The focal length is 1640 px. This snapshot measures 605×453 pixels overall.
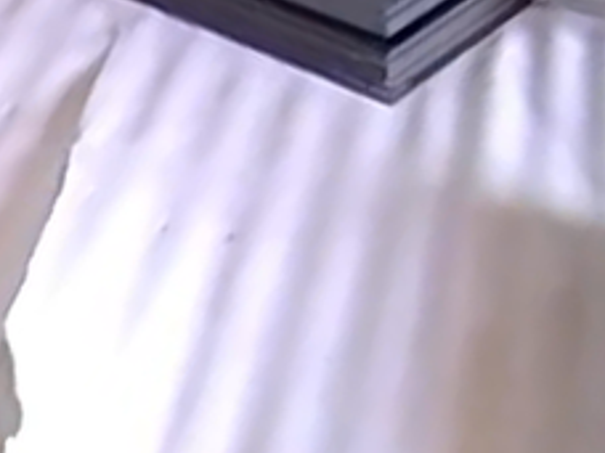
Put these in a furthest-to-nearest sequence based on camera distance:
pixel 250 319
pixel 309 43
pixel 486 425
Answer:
pixel 309 43
pixel 250 319
pixel 486 425

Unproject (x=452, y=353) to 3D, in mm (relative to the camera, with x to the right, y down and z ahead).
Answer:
(114, 97, 1245)

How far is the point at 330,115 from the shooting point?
1516mm

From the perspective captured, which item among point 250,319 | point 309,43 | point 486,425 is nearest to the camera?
point 486,425

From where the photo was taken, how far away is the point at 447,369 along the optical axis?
4.058ft

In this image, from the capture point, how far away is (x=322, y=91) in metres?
1.546

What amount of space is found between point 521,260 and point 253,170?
313 mm

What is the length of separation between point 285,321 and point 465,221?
169 millimetres

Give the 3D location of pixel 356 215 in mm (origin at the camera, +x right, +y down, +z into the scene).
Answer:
(46, -9, 1382)

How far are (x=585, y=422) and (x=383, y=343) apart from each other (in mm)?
185

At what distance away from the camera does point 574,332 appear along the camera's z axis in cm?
122.6

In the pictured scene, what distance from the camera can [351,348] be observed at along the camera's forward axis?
1.279 metres

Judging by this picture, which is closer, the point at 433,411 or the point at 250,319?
the point at 433,411

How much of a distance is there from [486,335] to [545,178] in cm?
21.2

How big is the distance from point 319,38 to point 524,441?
538mm

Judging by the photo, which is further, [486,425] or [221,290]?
[221,290]

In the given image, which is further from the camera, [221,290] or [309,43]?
[309,43]

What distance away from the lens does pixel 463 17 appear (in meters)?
1.590

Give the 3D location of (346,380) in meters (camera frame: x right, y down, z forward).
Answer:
(0.034, 0.119, 1.265)

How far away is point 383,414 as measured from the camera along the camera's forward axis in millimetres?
1226

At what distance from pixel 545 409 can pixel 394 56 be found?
0.457 meters

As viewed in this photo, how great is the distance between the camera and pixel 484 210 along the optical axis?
4.409 ft

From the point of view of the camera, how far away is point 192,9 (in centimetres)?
166.7
